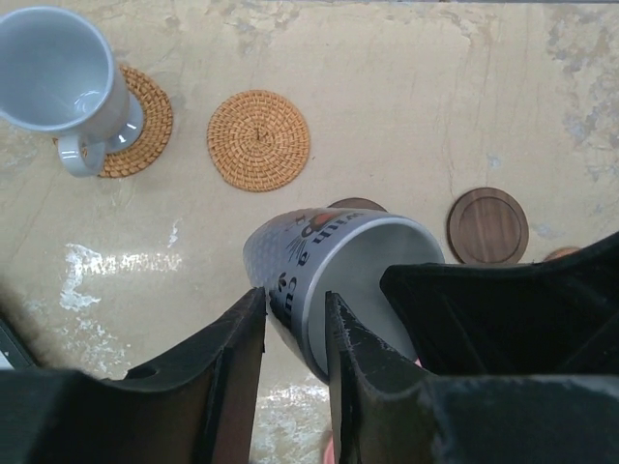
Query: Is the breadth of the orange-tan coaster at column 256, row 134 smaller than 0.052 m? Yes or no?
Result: No.
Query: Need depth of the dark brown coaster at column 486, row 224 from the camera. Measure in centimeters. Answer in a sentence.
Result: The distance from the camera to the dark brown coaster at column 486, row 224 is 38.8 cm.
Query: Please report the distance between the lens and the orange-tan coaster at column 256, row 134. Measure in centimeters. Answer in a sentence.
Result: The orange-tan coaster at column 256, row 134 sits 36.2 cm from the camera.
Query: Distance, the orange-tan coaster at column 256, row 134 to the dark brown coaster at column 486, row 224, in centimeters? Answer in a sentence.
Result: As the crow flies, the orange-tan coaster at column 256, row 134 to the dark brown coaster at column 486, row 224 is 25.0 cm.
